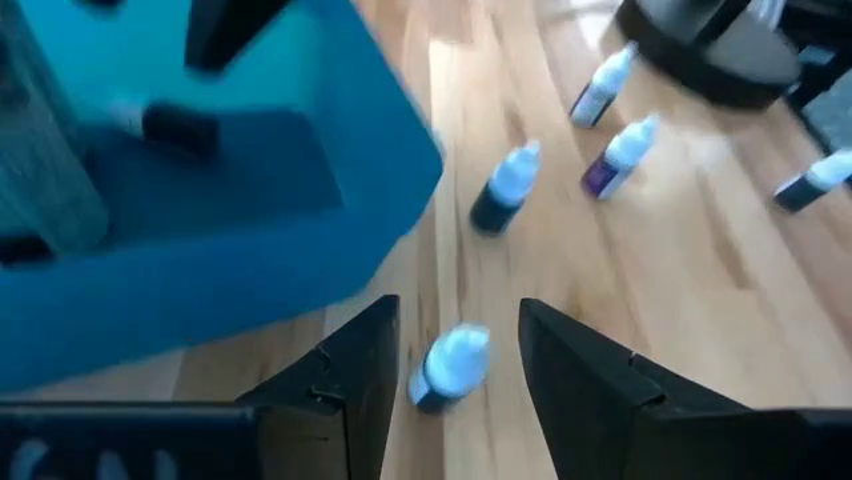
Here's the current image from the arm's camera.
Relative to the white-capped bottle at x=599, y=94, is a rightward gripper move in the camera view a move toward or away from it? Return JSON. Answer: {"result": "toward"}
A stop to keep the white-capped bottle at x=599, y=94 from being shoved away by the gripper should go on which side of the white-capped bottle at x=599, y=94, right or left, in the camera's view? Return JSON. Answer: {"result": "right"}
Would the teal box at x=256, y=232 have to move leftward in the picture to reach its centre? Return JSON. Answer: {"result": "no"}
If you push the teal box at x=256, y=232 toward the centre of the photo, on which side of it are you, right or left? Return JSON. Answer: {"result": "left"}
